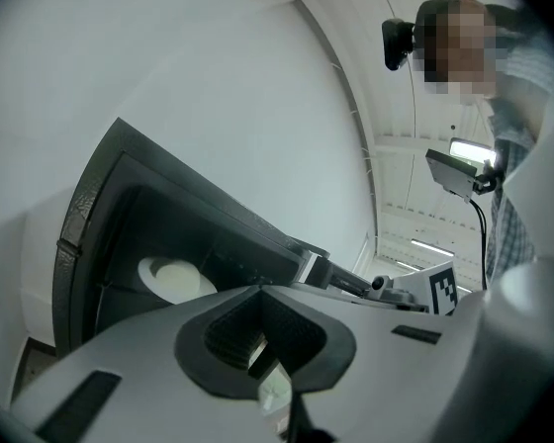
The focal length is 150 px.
what is distance between the point at (244, 149) and the point at (191, 124)
(Unit: mm)
Best guess: 249 millimeters.
How far away does the point at (236, 138) sit from the point where this was shot, in mm?
It's 568 millimeters away.
Which is at less depth: the point at (148, 108) or the point at (266, 229)?
That's the point at (266, 229).
Which of the two, the point at (238, 183) or the point at (175, 135), is further from the camera?
The point at (238, 183) lies farther out.
Could you check if the point at (244, 149) is closer to the camera than 400 millimeters? Reply YES or NO.
NO
